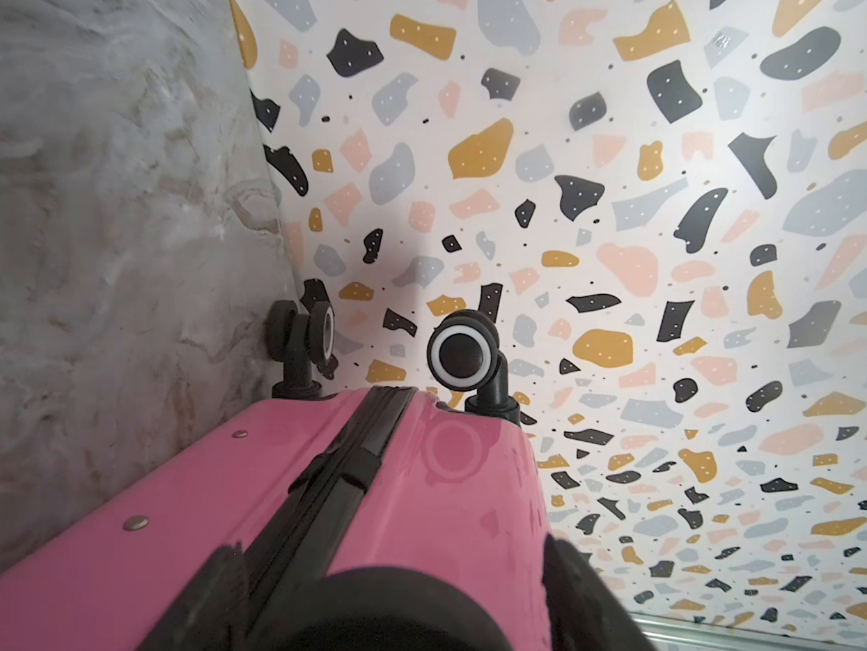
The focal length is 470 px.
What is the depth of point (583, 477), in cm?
62.8
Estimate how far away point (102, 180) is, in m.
0.225
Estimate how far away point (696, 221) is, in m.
0.402
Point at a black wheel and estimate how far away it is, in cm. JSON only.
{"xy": [285, 310], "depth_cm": 39.9}
